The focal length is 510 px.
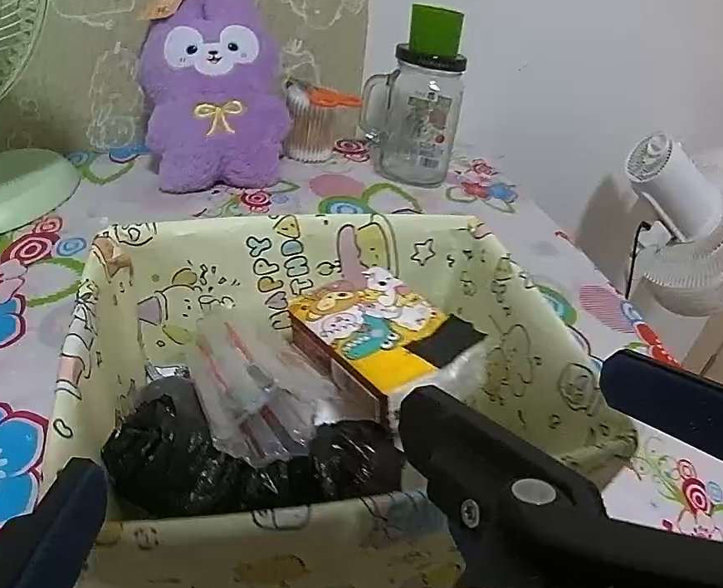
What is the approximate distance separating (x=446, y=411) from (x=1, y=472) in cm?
22.9

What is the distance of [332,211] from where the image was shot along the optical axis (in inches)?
17.88

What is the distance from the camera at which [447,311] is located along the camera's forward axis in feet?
0.93

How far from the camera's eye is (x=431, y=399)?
10.4cm

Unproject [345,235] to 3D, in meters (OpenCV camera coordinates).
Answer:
(-0.007, -0.028, 0.245)

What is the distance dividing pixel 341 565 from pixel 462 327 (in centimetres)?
9.8

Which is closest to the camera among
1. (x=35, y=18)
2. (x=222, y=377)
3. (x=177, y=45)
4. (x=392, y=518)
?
(x=392, y=518)

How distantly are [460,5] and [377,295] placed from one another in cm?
51.1

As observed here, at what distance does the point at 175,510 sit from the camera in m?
0.14

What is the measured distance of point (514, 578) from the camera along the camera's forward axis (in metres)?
0.06

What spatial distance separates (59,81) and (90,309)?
17.36 inches

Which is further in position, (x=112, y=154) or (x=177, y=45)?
(x=112, y=154)

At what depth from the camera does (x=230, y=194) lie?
0.46 metres

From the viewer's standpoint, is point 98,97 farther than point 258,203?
Yes

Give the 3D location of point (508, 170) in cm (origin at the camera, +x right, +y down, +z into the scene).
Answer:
(22.3, -18.3, 72.7)

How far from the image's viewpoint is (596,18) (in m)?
0.61

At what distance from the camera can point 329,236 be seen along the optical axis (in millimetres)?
243

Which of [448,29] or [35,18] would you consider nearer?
[35,18]

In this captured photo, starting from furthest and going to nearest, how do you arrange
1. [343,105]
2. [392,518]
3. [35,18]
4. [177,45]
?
[343,105] > [177,45] > [35,18] > [392,518]

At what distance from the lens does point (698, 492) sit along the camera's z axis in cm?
25.9

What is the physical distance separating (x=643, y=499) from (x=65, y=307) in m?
0.39

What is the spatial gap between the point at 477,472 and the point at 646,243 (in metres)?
0.74

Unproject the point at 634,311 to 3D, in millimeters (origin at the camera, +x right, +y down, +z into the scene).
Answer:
(245, 11, 409)
